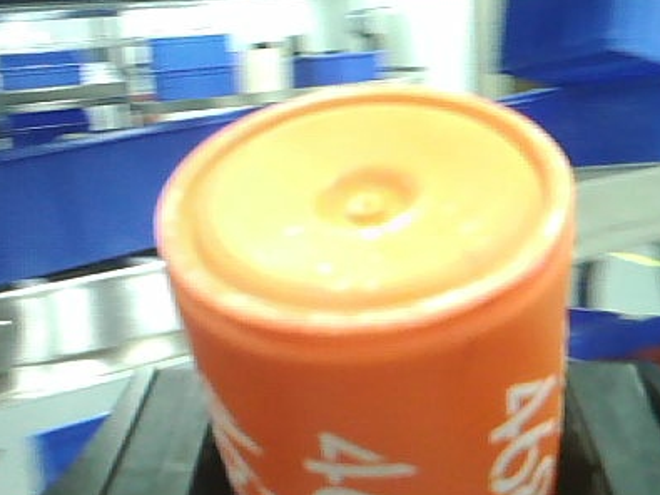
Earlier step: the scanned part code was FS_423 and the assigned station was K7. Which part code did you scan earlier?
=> The part code I scanned earlier was FS_423.
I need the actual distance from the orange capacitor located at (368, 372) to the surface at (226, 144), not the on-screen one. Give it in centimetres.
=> 3.5 centimetres
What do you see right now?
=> I see an orange cylinder with white markings close to the camera, with blurry blue containers and shelving in the background.
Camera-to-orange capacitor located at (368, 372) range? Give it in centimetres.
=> 7.6 centimetres
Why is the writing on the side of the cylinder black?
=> The writing on the cylinder is actually white, not black.
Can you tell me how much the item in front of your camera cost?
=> No, I can't tell its price.
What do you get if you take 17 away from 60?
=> 43
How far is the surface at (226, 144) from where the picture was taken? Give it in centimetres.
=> 9.7 centimetres
